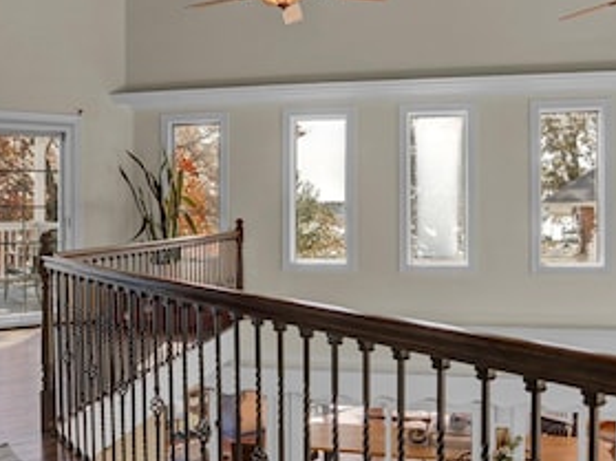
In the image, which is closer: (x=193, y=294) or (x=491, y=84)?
(x=193, y=294)

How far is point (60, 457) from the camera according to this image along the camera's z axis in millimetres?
3935

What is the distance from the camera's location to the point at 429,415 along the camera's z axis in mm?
9329

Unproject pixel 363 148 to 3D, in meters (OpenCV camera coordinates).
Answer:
(0.58, -0.88, 8.35)

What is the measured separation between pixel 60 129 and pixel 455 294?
454cm

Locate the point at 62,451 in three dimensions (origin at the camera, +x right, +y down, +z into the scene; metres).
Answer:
(-1.28, 1.15, 4.02)

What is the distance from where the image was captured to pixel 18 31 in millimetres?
7786

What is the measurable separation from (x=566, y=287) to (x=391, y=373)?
198cm

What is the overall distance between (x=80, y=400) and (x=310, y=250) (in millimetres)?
4737

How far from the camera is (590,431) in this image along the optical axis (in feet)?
4.45

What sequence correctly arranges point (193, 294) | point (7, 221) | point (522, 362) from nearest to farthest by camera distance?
point (522, 362) < point (193, 294) < point (7, 221)

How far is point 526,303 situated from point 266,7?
419cm

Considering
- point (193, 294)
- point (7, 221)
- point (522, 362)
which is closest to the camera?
point (522, 362)

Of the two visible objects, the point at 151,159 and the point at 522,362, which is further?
the point at 151,159

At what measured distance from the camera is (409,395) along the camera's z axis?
8064 mm

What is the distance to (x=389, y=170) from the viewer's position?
8296 millimetres

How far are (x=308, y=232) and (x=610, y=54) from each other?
11.8ft

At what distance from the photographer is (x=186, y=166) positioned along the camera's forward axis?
28.6 feet

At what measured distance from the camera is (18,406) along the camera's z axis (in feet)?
15.9

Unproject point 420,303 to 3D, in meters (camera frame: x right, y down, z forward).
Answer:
(1.18, 0.76, 8.24)

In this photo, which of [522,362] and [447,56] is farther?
[447,56]

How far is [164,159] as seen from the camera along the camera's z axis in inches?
337

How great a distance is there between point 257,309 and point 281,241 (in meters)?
6.26
